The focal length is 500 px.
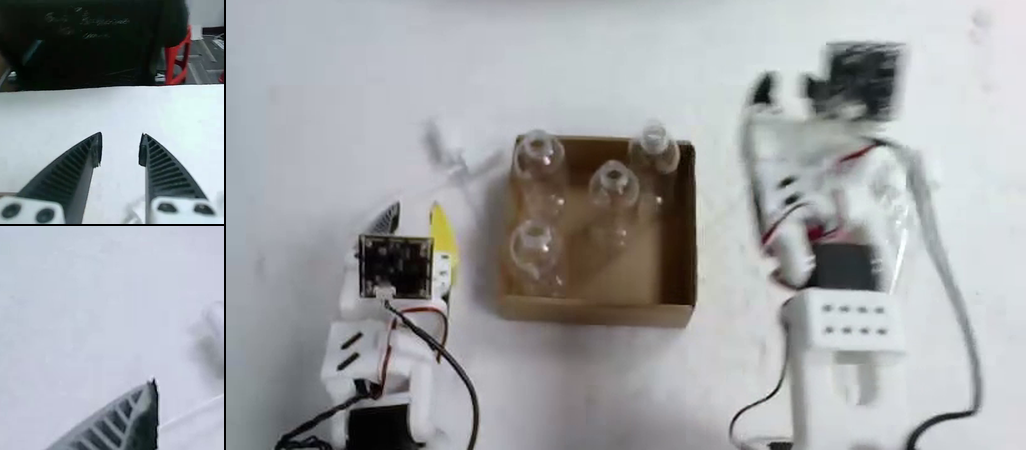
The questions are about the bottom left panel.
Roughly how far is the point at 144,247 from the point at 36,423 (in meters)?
0.168

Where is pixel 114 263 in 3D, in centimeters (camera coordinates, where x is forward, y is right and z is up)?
(40.2, 0.2, 5.9)

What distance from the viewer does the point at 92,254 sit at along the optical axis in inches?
16.60

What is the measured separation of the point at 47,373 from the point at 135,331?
0.061 m

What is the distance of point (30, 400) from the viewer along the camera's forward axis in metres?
0.324

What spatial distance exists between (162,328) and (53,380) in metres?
0.076

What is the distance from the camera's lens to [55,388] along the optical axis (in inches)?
12.74

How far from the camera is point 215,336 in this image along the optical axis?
0.296 metres

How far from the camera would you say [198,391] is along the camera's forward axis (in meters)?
0.283

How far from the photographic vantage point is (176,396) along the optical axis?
28.6 cm

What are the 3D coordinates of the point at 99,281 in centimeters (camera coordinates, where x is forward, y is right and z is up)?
(39.1, -1.0, 4.3)

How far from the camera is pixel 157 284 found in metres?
0.364

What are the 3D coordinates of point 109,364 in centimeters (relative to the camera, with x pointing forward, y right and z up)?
(32.3, -0.2, -1.6)

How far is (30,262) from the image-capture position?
1.454ft

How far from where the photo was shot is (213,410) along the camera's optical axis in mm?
270
